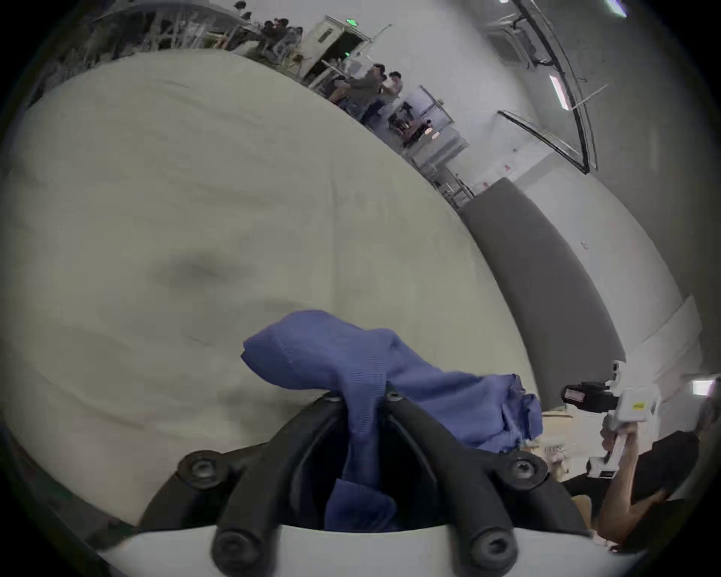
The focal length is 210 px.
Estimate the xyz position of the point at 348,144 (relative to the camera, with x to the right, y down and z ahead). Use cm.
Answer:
(-3.6, -42.8, 54.0)

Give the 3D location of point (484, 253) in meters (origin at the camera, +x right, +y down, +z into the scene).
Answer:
(0.800, -0.232, 1.223)

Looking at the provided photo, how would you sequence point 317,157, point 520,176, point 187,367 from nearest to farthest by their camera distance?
point 187,367 < point 317,157 < point 520,176

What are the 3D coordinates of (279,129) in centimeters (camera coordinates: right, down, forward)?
(-15.4, -30.5, 31.5)

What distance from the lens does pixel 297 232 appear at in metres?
0.216

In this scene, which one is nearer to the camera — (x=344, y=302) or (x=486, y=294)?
(x=344, y=302)

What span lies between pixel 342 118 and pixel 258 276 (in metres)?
0.933

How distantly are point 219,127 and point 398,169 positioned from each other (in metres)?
0.774

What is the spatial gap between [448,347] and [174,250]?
36.2 cm

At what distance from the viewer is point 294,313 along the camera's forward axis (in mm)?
165

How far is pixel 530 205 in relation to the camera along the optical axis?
3.325 ft

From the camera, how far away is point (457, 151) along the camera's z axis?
17.211ft

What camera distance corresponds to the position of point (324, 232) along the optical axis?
0.247 meters

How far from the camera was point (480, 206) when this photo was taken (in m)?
1.341

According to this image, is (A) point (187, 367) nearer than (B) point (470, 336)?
Yes

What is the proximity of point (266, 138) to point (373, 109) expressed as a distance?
4.849m

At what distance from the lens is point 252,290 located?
15.2 centimetres

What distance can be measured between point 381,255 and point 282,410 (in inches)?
9.66

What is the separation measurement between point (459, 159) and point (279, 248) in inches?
341.67

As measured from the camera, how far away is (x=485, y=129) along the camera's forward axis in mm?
5309

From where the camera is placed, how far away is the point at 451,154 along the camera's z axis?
5.343 m

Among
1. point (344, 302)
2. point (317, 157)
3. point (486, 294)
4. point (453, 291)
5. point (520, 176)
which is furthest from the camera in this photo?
point (520, 176)
